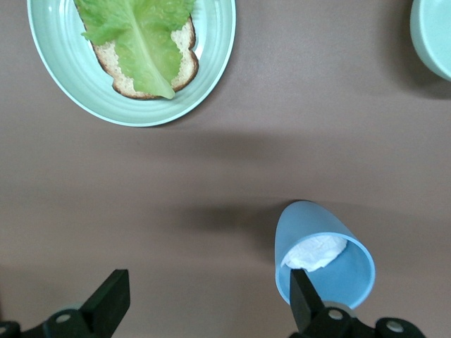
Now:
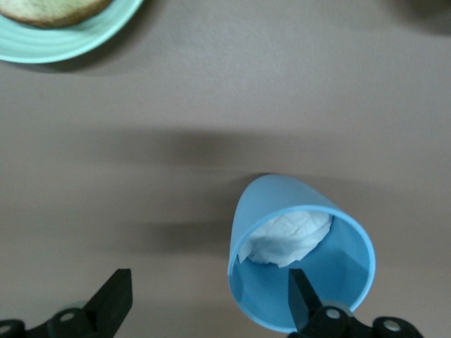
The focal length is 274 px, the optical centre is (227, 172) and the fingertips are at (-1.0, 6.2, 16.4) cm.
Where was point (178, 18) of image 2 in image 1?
[237, 89]
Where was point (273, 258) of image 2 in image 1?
[304, 264]
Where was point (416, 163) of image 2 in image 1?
[419, 194]
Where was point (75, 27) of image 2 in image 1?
[167, 98]
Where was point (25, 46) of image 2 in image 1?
[133, 113]
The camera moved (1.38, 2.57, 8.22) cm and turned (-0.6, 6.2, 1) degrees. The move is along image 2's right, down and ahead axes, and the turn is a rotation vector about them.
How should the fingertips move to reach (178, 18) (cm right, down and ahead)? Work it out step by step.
In image 1: (237, 89)
Lens distortion: small
With the camera's turn undone = (237, 89) rotated by (0.6, -6.2, -1) degrees = (206, 86)
Disparity in y = 86 - 18 = 68 px
Pixels from centre = 86 - 172 = -86 px
Depth = (focal length * move down - pixels from centre * move ahead) / disparity = (274 * 2.57 - (-86) * 8.22) / 68 = (704.18 - (-706.92)) / 68 = 1411.1 / 68 = 20.8 cm
Right of the camera = (x - centre x) * depth / focal length = (178 - 227) * 20.8 / 274 = -3.7 cm
Down from the camera = (y - centre y) * depth / focal length = (18 - 172) * 20.8 / 274 = -11.7 cm
From the fingertips = (right, down, depth) - fingertips = (-3.7, -11.7, 20.8) - (-1.0, 6.2, 16.4) = (-2.7, -17.9, 4.4) cm
Between the fingers? no
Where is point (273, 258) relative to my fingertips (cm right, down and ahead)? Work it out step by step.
In image 1: (304, 264)
Lens distortion: small
With the camera's turn undone = (304, 264) rotated by (0.6, -6.2, -1) degrees = (274, 258)
Disparity in x = 274 - 273 = 1 px, too small to triangulate
Depth ~ 20.7 cm
Right of the camera = (x - centre x) * depth / focal length = (273 - 227) * 20.7 / 274 = 3.5 cm
Down from the camera = (y - centre y) * depth / focal length = (258 - 172) * 20.7 / 274 = 6.5 cm
From the fingertips = (right, down, depth) - fingertips = (3.5, 6.5, 20.7) - (-1.0, 6.2, 16.4) = (4.5, 0.3, 4.3) cm
Between the fingers? no
